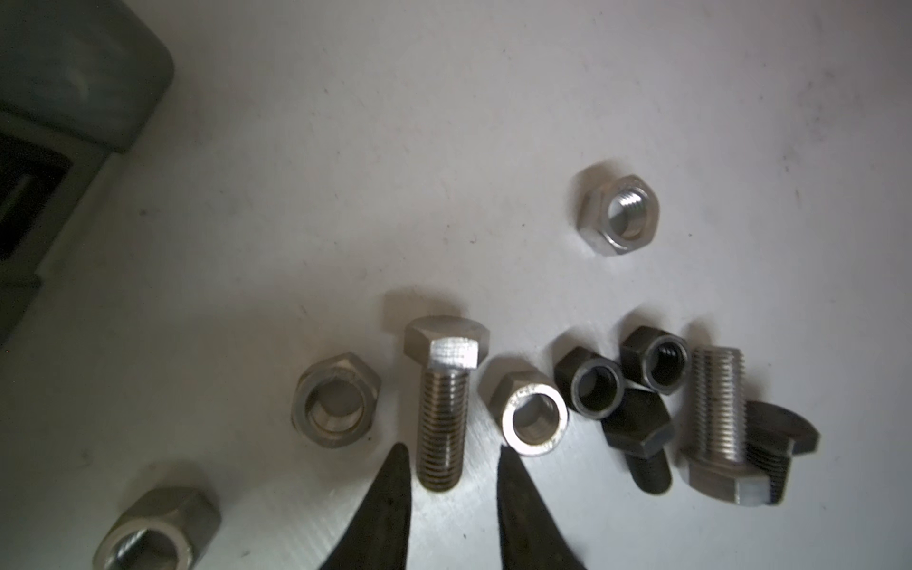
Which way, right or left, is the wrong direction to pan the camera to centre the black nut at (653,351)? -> left
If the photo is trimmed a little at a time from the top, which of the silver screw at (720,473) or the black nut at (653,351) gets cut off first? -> the black nut
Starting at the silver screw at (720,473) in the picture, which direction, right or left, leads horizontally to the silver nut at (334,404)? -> left
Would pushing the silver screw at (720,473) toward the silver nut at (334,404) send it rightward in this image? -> no
